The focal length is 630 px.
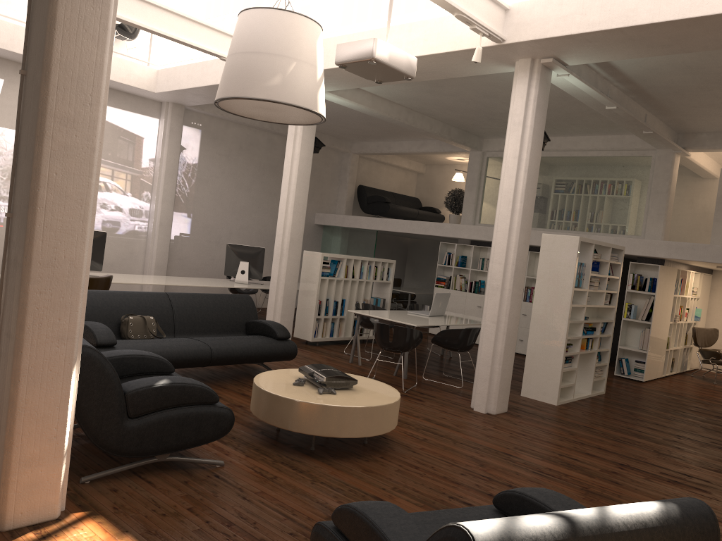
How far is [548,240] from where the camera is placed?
33.3ft

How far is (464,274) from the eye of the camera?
16541mm

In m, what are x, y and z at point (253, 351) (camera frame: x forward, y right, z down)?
(8.81, -1.52, 1.14)

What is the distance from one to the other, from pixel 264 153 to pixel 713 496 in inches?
551

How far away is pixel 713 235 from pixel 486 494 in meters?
10.2

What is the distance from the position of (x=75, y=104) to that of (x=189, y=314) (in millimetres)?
5383

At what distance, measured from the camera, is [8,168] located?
505 inches

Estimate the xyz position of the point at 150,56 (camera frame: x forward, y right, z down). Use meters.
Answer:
(13.90, -4.68, -4.76)

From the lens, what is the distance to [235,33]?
7437 mm

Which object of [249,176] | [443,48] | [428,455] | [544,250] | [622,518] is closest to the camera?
[622,518]

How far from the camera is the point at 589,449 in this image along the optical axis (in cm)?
769

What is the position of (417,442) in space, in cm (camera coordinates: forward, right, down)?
(712, 64, 196)

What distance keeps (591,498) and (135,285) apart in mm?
12131

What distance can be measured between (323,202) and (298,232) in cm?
760

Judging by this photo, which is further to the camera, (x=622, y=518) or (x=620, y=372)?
(x=620, y=372)

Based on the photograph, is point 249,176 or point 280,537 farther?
point 249,176

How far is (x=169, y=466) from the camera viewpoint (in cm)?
553

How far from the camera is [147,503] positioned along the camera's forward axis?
476 centimetres

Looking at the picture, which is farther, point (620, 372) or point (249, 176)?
point (249, 176)

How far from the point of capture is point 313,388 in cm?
667

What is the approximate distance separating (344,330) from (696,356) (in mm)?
9358

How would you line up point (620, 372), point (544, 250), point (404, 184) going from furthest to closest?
1. point (404, 184)
2. point (620, 372)
3. point (544, 250)

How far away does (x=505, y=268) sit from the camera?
876cm
